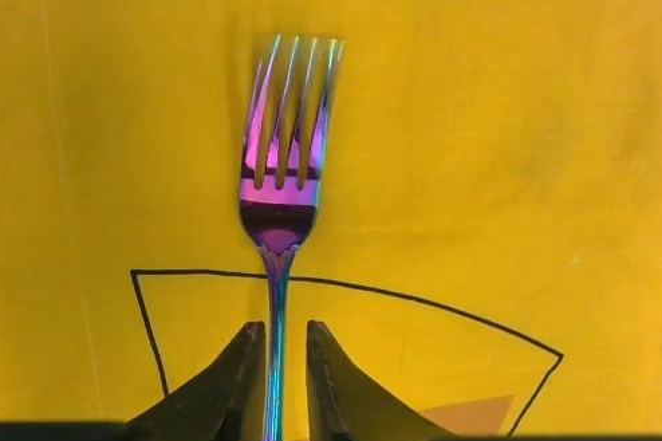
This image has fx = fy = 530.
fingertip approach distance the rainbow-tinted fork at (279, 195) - 45 mm
